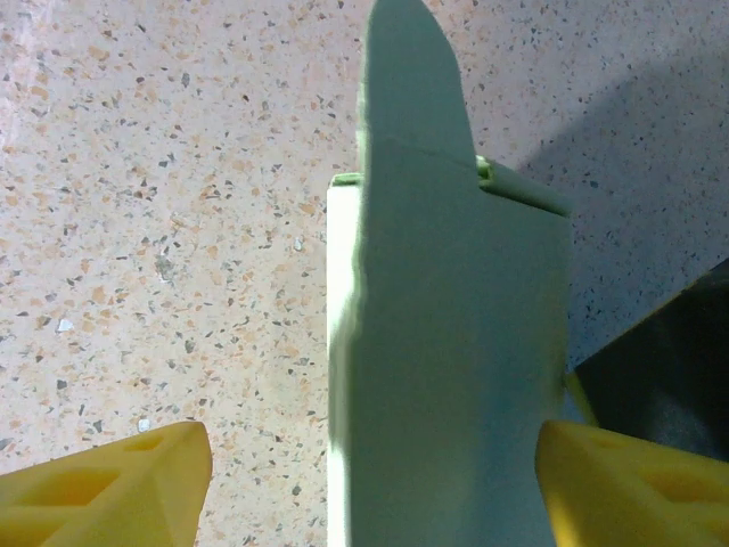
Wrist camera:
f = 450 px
Q1. From this vantage point, how far off is the spot at pixel <278, 479>, in centimeters?
A1. It's 17.0 cm away.

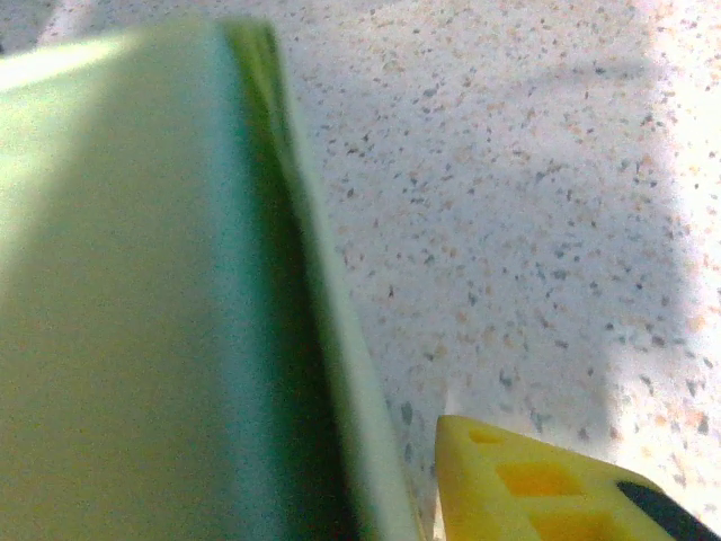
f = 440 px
Q2. From this vantage point, how far off is the spot at pixel <403, 328>, in centimeters?
A2. It's 12.2 cm away.

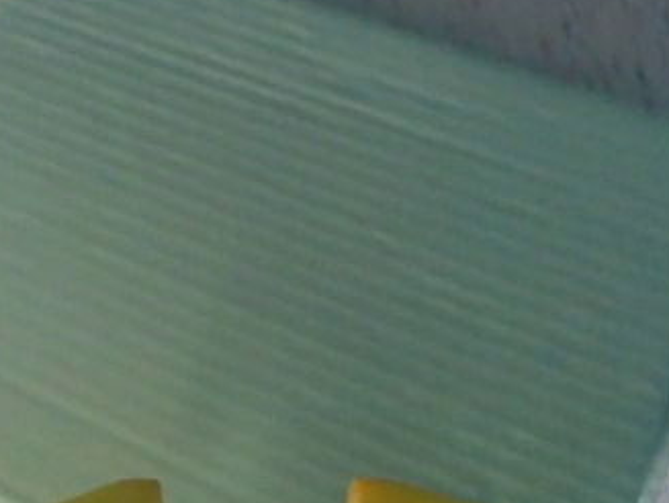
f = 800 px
Q3. From this vantage point, how far off is the spot at pixel <111, 11>, in centimeters?
A3. It's 15.3 cm away.

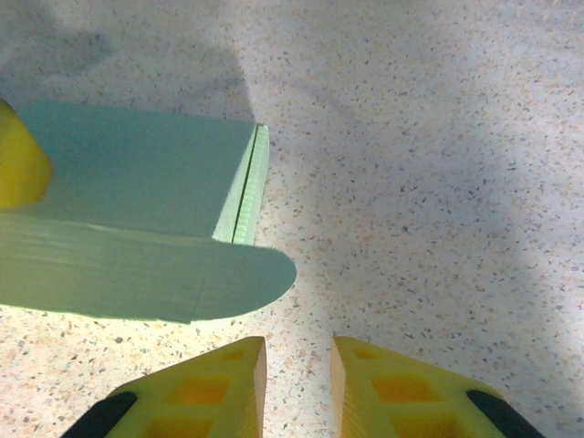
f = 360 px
Q4. From this vantage point, how far off is the spot at pixel <560, 200>, in centimeters?
A4. It's 24.7 cm away.

